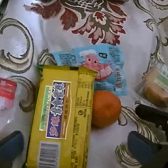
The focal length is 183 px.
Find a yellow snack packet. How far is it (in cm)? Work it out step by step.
Position in the image: (62, 122)
Endpoints: (32, 123), (90, 125)
Apparent size = √((90 - 32)² + (125 - 123)²) = 58 px
True size ≈ 4.9 cm
Depth = focal length · true size / apparent size = 183 · 4.9 / 58 = 15.5 cm
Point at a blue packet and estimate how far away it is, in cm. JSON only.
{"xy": [98, 63], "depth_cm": 20.4}
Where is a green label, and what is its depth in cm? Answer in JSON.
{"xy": [164, 79], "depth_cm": 20.7}
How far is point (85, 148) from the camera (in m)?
0.14
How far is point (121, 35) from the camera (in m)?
0.23
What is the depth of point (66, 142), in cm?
14.4
